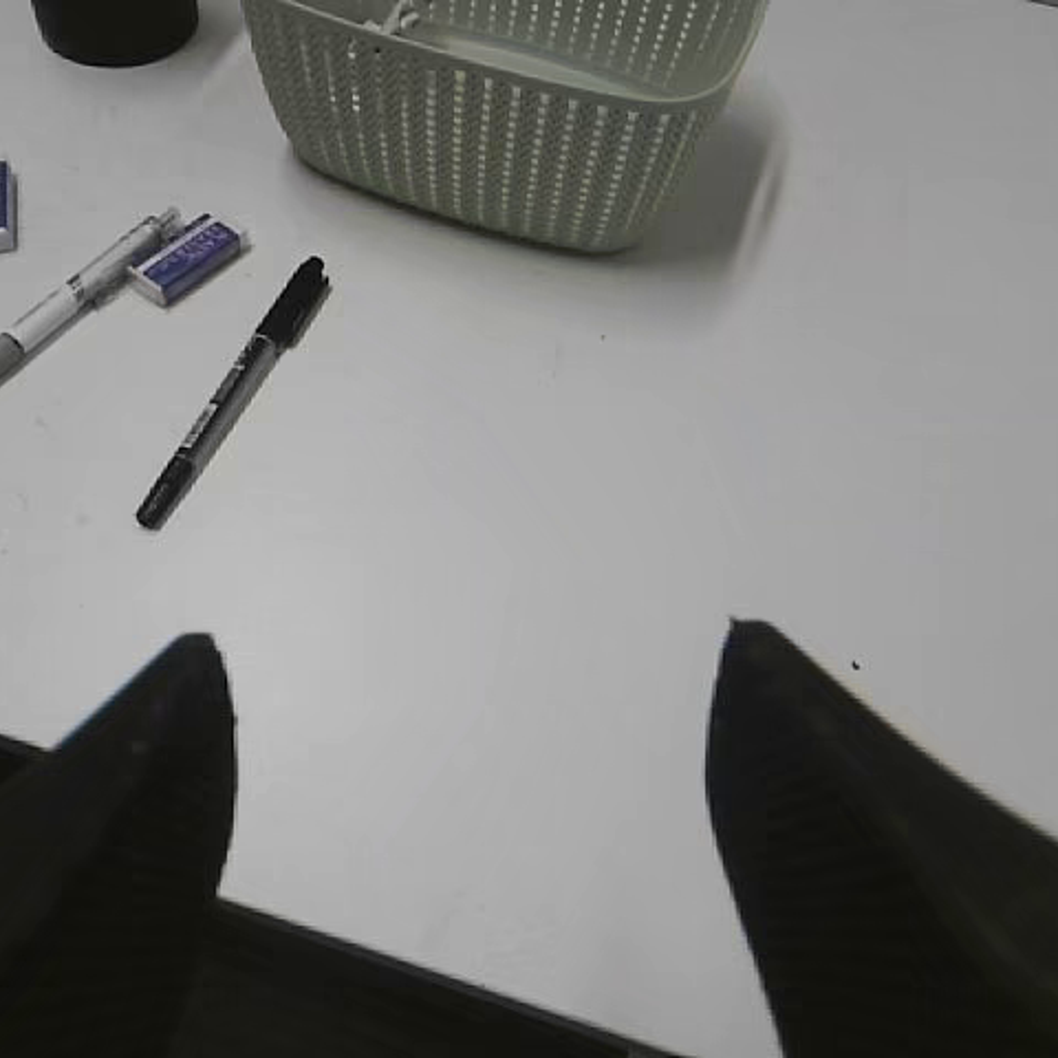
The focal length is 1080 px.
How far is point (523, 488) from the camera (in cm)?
39.3
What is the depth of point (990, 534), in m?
0.40
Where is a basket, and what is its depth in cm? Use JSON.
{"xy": [532, 120], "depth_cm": 40.1}
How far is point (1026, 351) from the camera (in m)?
0.45
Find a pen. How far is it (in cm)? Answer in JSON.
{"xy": [292, 309], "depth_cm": 42.4}
